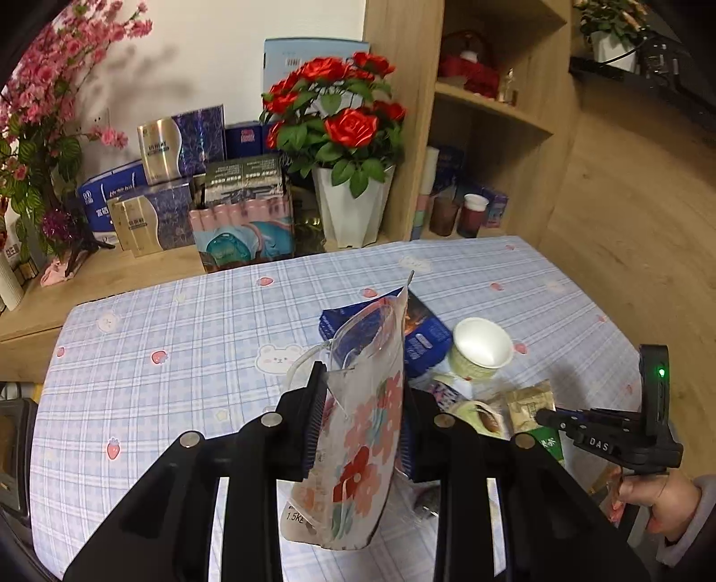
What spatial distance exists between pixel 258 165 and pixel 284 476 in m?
0.637

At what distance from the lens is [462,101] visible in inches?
18.63

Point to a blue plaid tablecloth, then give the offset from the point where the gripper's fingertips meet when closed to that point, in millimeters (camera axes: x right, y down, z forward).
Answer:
[179,335], offset (-272, 24, 230)

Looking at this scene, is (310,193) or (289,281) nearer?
(289,281)

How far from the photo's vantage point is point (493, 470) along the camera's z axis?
60 millimetres

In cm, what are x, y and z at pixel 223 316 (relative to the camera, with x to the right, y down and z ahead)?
(-21.1, 3.1, 40.0)

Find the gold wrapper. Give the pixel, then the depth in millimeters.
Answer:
[530, 405], 245 millimeters

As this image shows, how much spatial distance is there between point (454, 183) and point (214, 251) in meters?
0.778

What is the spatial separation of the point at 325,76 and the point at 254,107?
41.7cm

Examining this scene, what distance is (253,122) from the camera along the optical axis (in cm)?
58.1

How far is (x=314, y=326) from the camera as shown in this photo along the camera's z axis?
15.86 inches

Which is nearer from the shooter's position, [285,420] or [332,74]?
[285,420]

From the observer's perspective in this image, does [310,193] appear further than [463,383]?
Yes

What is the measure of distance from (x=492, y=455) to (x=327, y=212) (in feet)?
1.831

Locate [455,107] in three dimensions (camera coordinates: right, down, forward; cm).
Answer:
(33.3, -63.6, 71.7)

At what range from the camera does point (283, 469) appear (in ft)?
0.206

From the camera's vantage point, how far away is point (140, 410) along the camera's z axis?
257mm

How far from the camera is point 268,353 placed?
1.171 feet

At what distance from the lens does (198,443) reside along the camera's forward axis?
62mm
